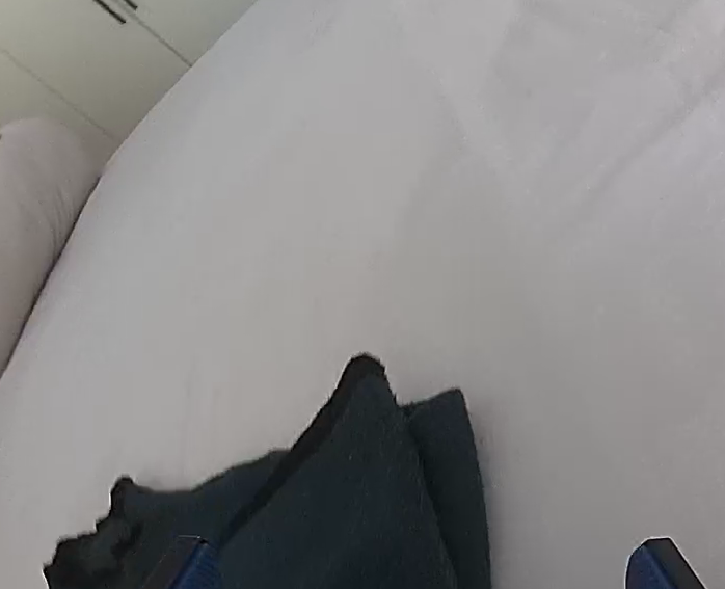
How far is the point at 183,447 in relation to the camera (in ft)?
1.201

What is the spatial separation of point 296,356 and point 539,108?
17.2 centimetres

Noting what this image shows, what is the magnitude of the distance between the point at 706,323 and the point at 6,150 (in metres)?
1.528

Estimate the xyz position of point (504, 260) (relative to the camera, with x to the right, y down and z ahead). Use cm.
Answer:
(5.6, -1.4, 25.4)

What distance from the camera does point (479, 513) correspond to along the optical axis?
0.613 ft

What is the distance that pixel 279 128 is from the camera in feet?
1.924

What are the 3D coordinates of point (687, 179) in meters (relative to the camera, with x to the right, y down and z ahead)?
(0.112, -0.043, 0.204)

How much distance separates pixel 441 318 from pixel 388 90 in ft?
0.797

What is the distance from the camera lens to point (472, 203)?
0.961 feet

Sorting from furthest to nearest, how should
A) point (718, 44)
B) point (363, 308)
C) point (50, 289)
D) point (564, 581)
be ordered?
point (50, 289), point (363, 308), point (718, 44), point (564, 581)

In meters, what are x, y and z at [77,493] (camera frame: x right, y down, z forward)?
(-0.229, 0.149, 0.459)

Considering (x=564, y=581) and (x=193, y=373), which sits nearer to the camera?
(x=564, y=581)

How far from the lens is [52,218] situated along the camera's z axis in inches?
51.50

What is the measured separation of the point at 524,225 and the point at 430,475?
0.360 ft

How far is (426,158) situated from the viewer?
34.9 cm

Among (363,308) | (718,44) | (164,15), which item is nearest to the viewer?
(718,44)

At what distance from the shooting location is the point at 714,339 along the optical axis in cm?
16.6

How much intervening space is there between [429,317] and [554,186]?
0.246 feet

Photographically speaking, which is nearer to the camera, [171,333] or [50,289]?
[171,333]

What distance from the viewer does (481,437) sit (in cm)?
20.9

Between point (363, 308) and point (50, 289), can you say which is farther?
point (50, 289)

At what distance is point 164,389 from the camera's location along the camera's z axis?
43.7 centimetres

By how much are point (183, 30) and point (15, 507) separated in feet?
7.144
